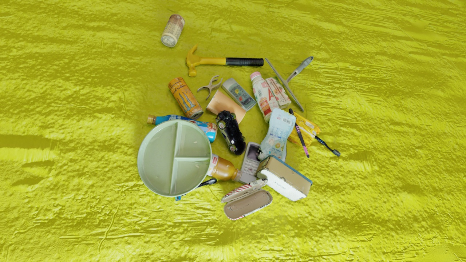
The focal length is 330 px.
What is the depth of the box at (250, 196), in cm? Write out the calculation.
Endpoints: (224, 212), (269, 192)
Physical size ≈ 14.9 cm
Size in the image = sqrt((269 - 224)^2 + (212 - 192)^2) = 49 px
Distance = focal length * physical size / size in the image = 330 * 14.9 / 49 = 100.3 cm
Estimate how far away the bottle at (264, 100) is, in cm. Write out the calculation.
Endpoints: (250, 74), (269, 118)
Physical size ≈ 17.2 cm
Size in the image = sqrt((269 - 250)^2 + (118 - 74)^2) = 48 px
Distance = focal length * physical size / size in the image = 330 * 17.2 / 48 = 118.2 cm
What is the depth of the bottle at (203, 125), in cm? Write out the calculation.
Endpoints: (148, 115), (215, 135)
Physical size ≈ 22.3 cm
Size in the image = sqrt((215 - 148)^2 + (135 - 115)^2) = 70 px
Distance = focal length * physical size / size in the image = 330 * 22.3 / 70 = 105.1 cm
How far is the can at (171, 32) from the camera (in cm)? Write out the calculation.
Endpoints: (179, 15), (166, 46)
Physical size ≈ 12.4 cm
Size in the image = sqrt((179 - 166)^2 + (46 - 15)^2) = 34 px
Distance = focal length * physical size / size in the image = 330 * 12.4 / 34 = 120.4 cm
